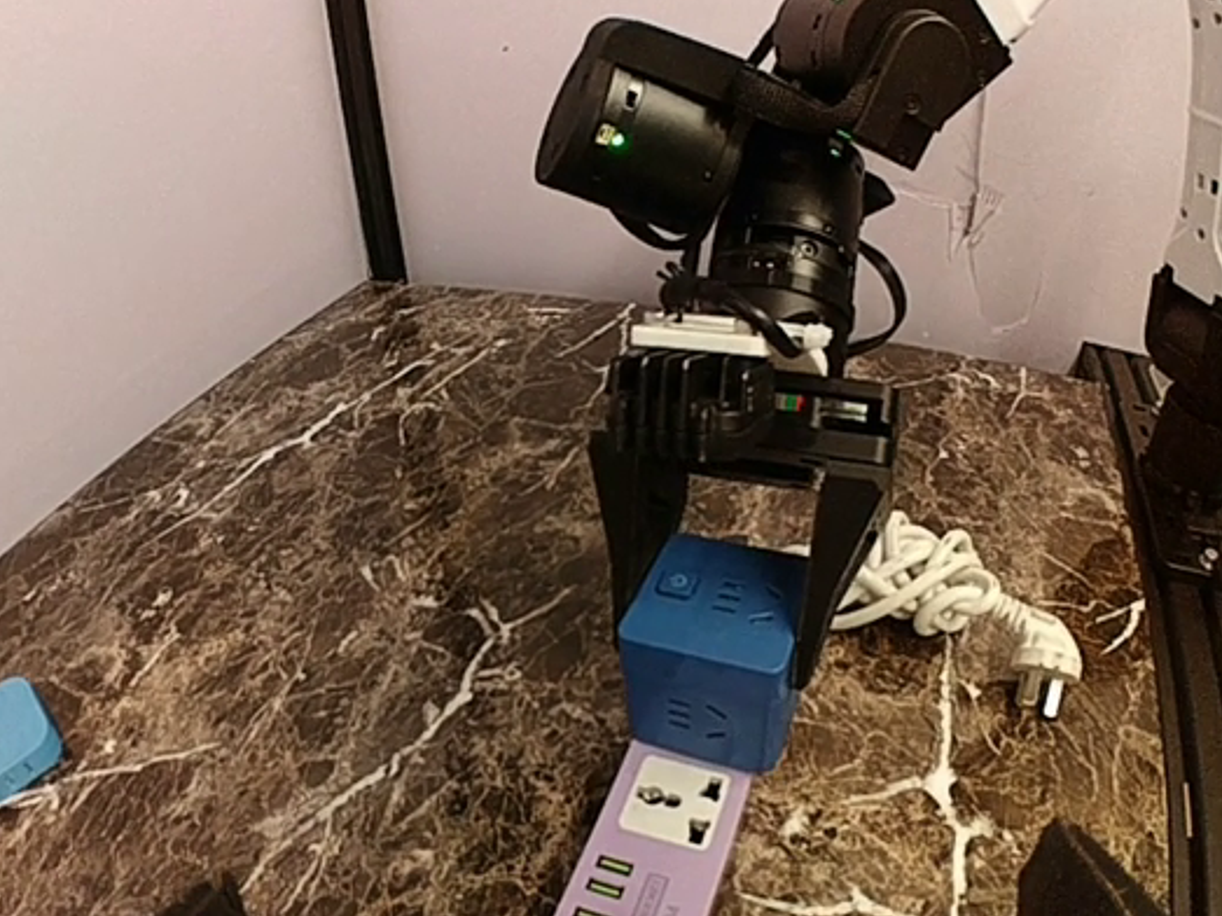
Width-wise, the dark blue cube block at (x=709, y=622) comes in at 5.8 centimetres.
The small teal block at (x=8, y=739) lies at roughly 32.7 centimetres from the camera.
